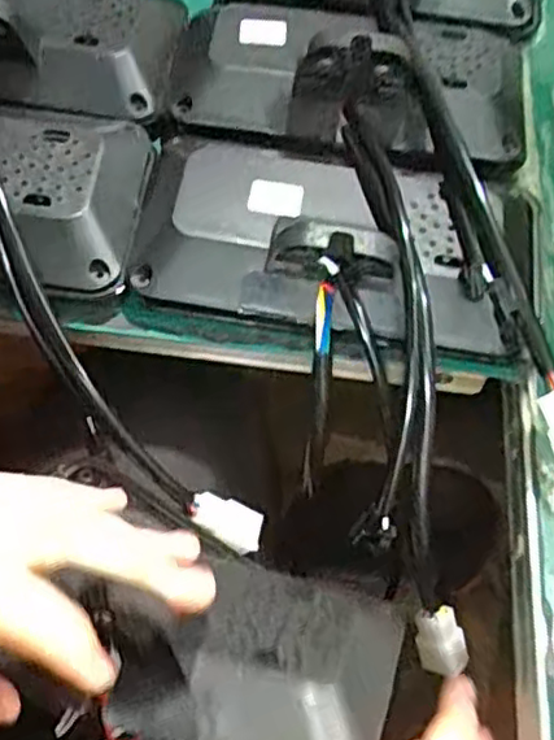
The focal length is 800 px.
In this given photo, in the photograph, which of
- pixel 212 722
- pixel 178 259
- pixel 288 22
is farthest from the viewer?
pixel 288 22

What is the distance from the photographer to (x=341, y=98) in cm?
35.7

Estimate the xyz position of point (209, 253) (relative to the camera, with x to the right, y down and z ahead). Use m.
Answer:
(-0.026, -0.044, 0.309)

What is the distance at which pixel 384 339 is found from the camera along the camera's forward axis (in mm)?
310

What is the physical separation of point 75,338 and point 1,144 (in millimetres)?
83

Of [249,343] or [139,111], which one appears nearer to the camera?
[249,343]

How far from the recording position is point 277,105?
0.366 m

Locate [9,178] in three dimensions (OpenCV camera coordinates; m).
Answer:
(-0.107, -0.076, 0.317)

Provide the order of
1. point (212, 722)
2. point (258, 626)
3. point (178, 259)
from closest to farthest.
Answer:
1. point (212, 722)
2. point (258, 626)
3. point (178, 259)

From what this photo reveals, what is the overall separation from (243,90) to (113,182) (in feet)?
0.269

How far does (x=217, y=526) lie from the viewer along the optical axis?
0.336 meters

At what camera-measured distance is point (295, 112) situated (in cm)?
36.4

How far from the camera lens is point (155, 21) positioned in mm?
392

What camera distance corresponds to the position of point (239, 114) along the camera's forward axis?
14.46 inches

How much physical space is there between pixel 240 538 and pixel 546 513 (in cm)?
12.2

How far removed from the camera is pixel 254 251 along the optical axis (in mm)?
309

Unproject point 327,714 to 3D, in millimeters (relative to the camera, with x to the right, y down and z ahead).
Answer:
(14, 96, 219)

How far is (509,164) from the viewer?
0.363m

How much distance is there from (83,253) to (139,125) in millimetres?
82

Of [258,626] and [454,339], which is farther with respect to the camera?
[454,339]

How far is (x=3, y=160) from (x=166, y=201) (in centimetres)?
6.8

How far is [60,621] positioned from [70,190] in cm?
17.7

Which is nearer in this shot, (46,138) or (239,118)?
(46,138)
